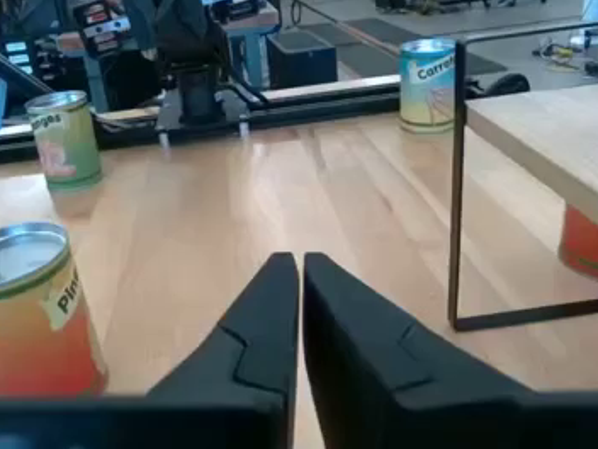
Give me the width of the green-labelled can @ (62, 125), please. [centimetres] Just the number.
6.4
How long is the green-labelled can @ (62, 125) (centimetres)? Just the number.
10.9
